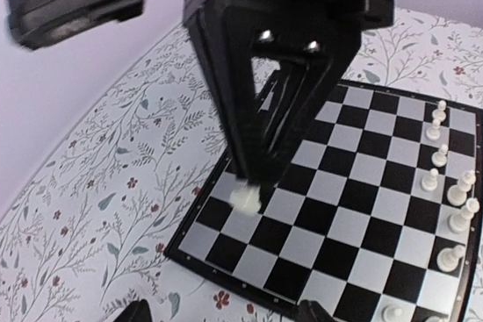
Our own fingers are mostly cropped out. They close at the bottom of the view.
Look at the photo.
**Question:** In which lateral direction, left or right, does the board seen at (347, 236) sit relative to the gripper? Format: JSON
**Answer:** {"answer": "right"}

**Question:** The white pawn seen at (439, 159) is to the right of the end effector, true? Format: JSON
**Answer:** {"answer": true}

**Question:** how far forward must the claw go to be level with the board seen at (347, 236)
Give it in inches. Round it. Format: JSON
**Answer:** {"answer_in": 5}

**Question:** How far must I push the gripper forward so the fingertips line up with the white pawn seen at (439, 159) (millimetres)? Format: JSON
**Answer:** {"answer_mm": 156}

